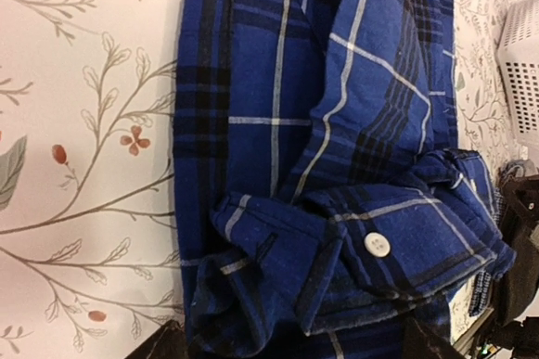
Would the plaid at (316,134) have a smaller row number than the white button at (376,243) in an image array where row 0 is the top?
yes
Drag the white button at (376,243) horizontally toward the nearest side edge of the frame. Which of its sides is at the front, right or left?
right
